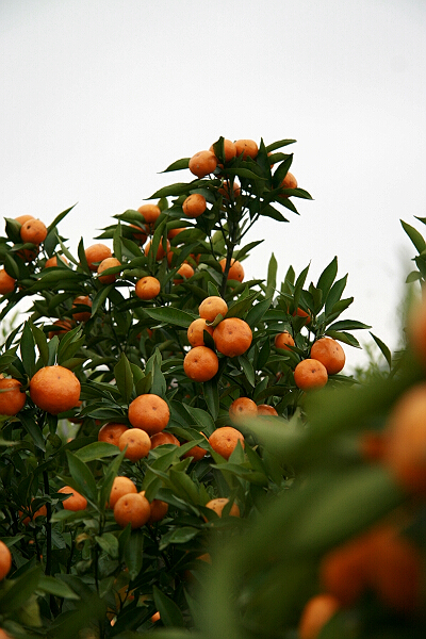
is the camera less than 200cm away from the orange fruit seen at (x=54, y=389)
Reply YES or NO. YES
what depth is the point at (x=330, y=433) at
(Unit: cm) approximately 54.1cm
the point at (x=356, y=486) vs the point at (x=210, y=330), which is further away the point at (x=210, y=330)
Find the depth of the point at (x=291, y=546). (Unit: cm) approximately 53.6cm
